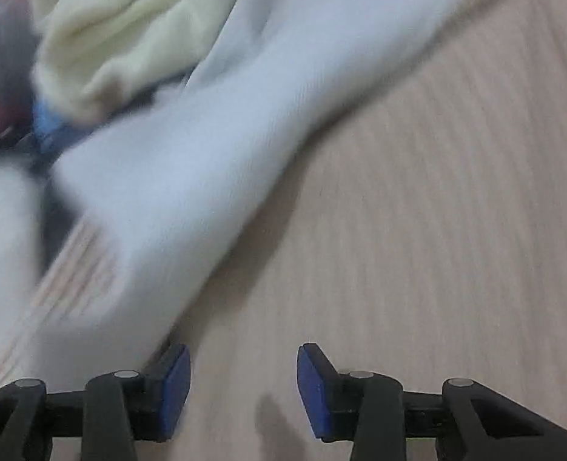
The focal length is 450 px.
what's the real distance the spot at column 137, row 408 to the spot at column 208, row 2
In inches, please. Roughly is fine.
Estimated: 12 inches.
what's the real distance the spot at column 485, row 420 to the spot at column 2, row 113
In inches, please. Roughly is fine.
Estimated: 23 inches.
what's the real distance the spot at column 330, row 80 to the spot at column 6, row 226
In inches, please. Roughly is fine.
Estimated: 12 inches.
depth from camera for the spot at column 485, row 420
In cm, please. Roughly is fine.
The camera is 8 centimetres from the spot at column 485, row 420.
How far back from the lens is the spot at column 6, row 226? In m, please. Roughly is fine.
0.36 metres or so.
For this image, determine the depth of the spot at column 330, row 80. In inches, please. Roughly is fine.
The spot at column 330, row 80 sits about 9 inches away.
